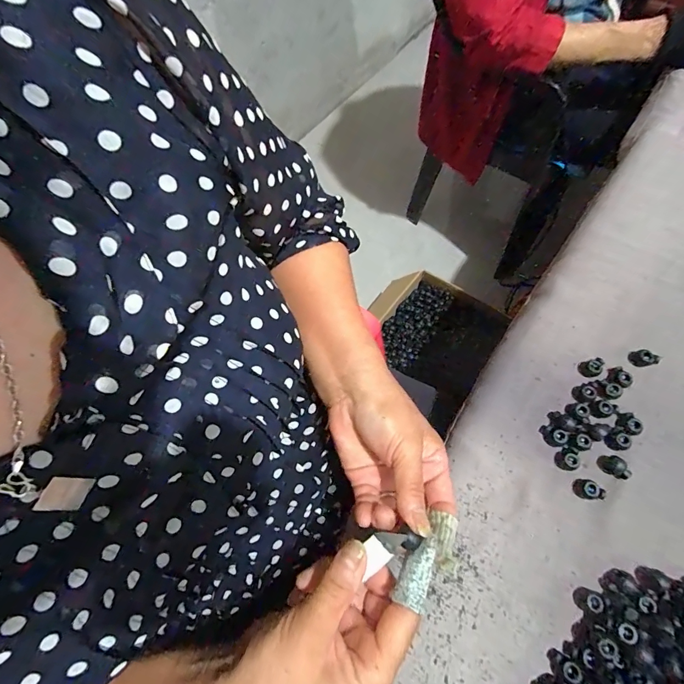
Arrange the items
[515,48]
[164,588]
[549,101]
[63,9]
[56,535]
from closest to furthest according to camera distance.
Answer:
1. [63,9]
2. [56,535]
3. [164,588]
4. [515,48]
5. [549,101]

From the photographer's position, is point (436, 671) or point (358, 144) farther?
point (358, 144)

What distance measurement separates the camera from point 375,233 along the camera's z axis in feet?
3.676

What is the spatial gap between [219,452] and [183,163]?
151 millimetres

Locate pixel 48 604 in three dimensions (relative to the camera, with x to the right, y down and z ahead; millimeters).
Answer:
(-130, 117, 171)

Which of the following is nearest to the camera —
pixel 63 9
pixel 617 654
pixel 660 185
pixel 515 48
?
pixel 63 9

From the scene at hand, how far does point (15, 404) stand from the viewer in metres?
0.154

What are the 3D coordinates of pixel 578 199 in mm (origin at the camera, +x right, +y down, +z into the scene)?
(477, -287, 773)

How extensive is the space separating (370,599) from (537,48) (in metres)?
0.740

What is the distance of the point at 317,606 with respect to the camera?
0.725ft

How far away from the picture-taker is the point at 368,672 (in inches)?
8.39

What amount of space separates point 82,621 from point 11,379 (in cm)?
12.6

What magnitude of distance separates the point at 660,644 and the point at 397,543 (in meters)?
0.206

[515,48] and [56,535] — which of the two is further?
[515,48]

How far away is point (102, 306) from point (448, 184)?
107.1cm

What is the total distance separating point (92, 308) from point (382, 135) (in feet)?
4.707

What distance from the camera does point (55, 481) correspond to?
169 mm

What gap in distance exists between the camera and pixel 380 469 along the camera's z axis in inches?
11.72

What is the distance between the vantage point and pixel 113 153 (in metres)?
0.159

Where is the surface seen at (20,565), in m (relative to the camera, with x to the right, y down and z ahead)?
(-0.142, 0.099, 0.170)

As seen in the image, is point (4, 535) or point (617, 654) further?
point (617, 654)

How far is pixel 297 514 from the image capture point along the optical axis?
327 millimetres

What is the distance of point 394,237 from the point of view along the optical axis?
1.116 m
